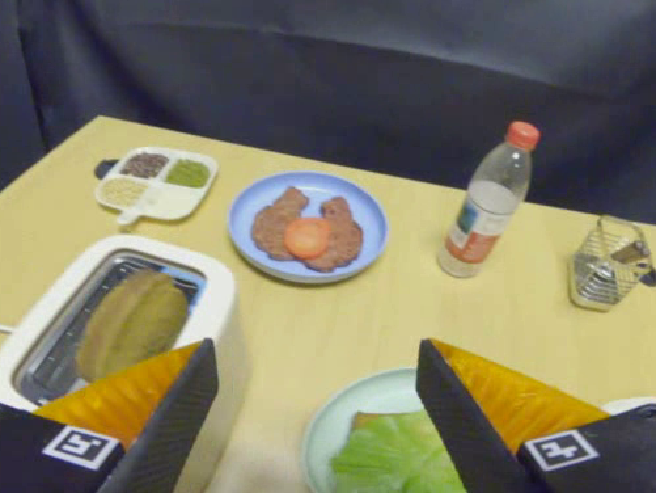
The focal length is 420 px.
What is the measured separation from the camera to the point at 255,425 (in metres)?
0.368

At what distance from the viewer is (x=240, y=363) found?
13.31 inches

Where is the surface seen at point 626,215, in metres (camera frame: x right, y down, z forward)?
(0.693, -0.041, 0.804)

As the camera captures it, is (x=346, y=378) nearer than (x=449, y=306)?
Yes

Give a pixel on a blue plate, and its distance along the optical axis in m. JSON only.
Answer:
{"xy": [368, 210], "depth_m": 0.579}

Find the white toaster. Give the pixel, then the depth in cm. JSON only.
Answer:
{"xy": [41, 341], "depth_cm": 22.6}

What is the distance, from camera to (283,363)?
16.63 inches

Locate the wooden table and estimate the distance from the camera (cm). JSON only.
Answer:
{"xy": [655, 315], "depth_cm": 47.9}

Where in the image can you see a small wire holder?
[609, 262]

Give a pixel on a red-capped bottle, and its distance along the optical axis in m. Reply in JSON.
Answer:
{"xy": [487, 201], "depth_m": 0.439}

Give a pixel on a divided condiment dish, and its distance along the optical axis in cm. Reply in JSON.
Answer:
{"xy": [156, 184], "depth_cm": 56.0}

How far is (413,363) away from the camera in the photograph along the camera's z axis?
43.5cm

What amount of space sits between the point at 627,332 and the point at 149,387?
1.923 ft

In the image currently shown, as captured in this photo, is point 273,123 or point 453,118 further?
point 273,123

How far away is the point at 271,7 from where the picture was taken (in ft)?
1.964

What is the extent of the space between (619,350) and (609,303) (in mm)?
80

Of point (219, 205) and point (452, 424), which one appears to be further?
point (219, 205)

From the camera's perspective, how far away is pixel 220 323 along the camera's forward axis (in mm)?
255

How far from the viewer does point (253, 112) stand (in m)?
0.750

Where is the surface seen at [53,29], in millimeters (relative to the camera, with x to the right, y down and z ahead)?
(-591, -482, 629)

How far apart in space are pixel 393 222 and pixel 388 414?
12.76 inches

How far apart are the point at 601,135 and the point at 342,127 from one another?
52.3 centimetres

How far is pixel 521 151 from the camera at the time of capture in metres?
0.392
